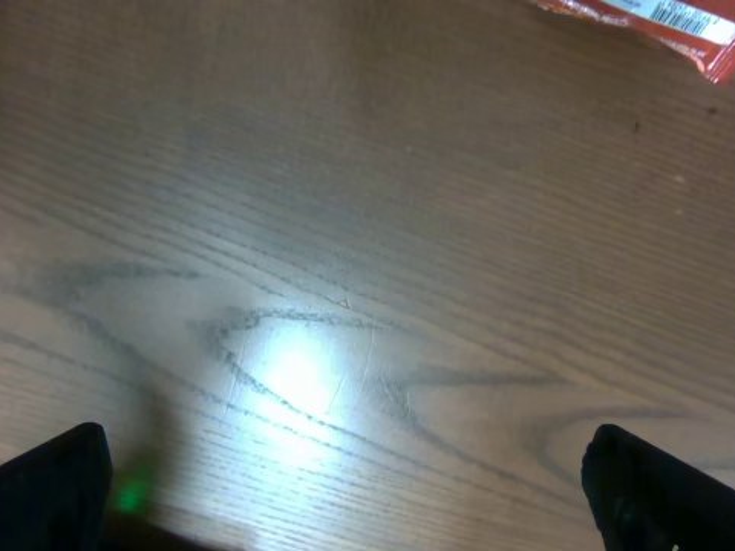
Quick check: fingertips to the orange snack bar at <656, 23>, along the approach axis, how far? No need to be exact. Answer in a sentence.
Depth-wise, along the approach, the orange snack bar at <656, 23> lies in front of the fingers by 0.18 metres.
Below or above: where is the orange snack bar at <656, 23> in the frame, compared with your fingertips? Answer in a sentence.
In the frame, the orange snack bar at <656, 23> is above the fingertips.
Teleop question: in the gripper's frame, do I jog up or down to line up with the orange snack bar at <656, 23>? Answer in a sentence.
For pointing at the orange snack bar at <656, 23>, the required vertical shift in gripper coordinates is up.
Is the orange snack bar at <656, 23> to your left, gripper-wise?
no
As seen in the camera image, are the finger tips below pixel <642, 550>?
No.
